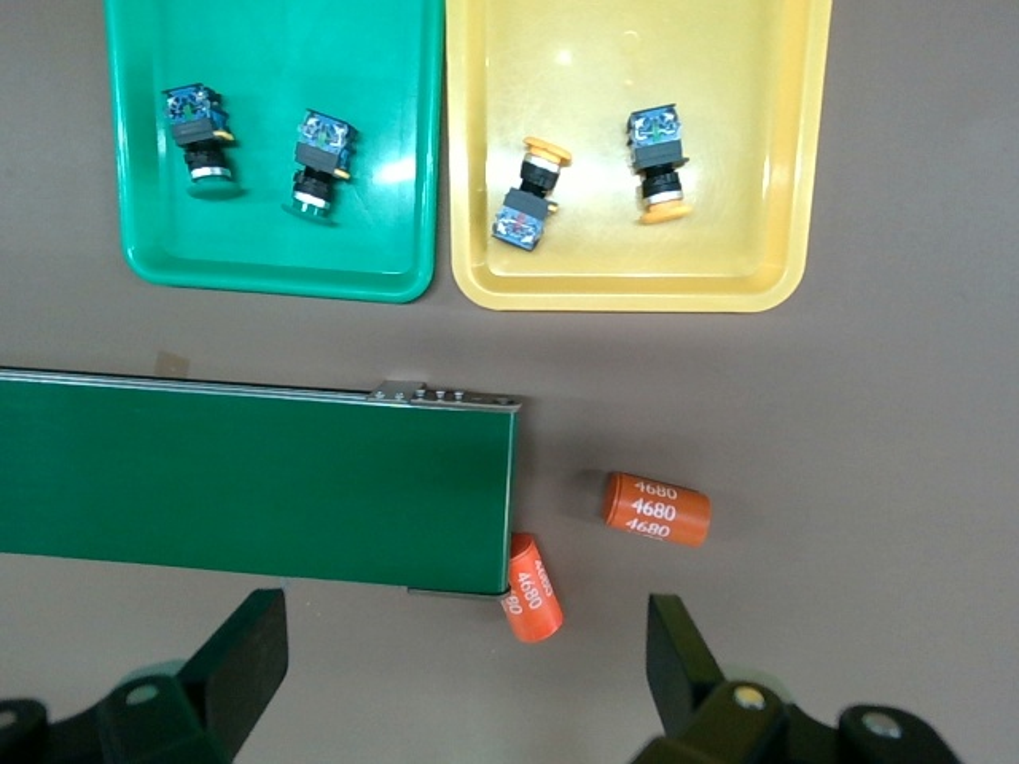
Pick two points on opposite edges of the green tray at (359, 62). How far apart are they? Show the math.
Physical size ≈ 25.2 cm
Edge pixels: (115, 151), (437, 151)
Apparent size = 437 − 115 = 322 px
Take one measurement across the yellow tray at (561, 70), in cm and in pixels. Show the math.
Physical size ≈ 26.3 cm
Edge pixels: (451, 155), (814, 155)
Apparent size = 814 − 451 = 363 px
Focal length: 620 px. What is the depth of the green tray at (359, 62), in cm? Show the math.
Depth = focal length × physical size ÷ apparent size = 620 × 25.2 ÷ 322 = 48.5 cm
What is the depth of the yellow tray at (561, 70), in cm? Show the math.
Depth = focal length × physical size ÷ apparent size = 620 × 26.3 ÷ 363 = 44.9 cm
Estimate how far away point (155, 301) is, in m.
0.524
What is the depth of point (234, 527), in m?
0.485
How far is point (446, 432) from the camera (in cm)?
45.8
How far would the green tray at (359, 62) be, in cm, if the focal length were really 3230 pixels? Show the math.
Depth = focal length × physical size ÷ apparent size = 3230 × 25.2 ÷ 322 = 252.8 cm
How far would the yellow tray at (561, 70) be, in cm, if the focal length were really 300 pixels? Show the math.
Depth = focal length × physical size ÷ apparent size = 300 × 26.3 ÷ 363 = 21.7 cm
